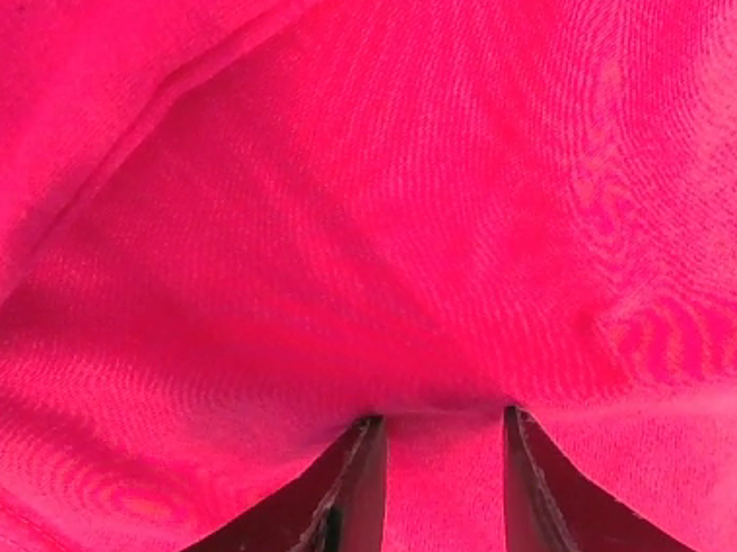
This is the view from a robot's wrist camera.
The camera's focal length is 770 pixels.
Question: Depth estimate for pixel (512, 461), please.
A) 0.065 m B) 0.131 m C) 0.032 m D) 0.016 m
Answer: B

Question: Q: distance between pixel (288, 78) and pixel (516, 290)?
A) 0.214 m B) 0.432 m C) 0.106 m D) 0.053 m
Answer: D

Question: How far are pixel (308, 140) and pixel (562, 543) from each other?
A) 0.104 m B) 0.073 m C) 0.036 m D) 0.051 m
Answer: B

